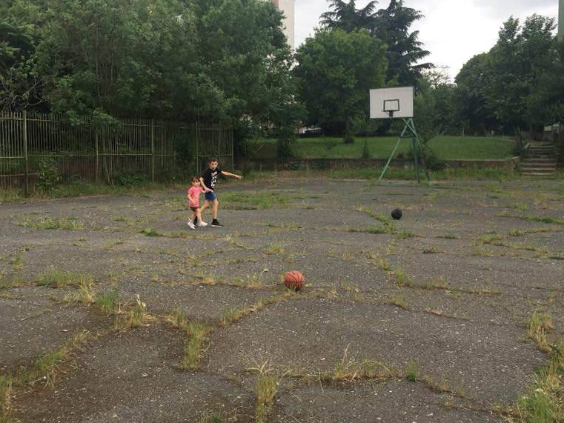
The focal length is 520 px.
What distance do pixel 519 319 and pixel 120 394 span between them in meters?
3.30

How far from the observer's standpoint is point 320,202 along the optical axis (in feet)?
47.3

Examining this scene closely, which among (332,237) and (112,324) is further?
(332,237)

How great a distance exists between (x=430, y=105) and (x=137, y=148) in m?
18.1

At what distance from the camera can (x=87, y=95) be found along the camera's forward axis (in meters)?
17.2

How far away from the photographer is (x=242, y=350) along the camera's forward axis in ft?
12.6

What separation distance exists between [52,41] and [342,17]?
37.4 metres

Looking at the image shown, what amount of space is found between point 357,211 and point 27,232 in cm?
703

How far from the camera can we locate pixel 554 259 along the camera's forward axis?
7.00m

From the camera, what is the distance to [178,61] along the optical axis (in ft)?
61.0

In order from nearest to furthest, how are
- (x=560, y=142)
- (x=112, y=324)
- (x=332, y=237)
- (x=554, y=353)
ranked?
(x=554, y=353)
(x=112, y=324)
(x=332, y=237)
(x=560, y=142)

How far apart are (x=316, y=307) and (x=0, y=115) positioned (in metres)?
13.2

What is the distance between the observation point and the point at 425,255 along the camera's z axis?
24.1ft

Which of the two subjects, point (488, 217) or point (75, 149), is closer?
point (488, 217)

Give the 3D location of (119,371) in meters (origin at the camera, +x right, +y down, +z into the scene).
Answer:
(-1.07, 1.06, 3.50)

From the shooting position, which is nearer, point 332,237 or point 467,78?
point 332,237

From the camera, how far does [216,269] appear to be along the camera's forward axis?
6.35m

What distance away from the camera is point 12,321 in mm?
4412

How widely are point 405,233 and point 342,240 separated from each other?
1255 mm

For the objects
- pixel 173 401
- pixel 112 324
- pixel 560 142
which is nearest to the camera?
pixel 173 401

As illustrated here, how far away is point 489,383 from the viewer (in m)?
3.30

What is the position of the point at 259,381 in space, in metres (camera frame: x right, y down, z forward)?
(-0.13, 1.03, 3.20)

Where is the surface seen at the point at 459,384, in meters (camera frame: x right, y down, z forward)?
(1.10, 1.08, 3.28)
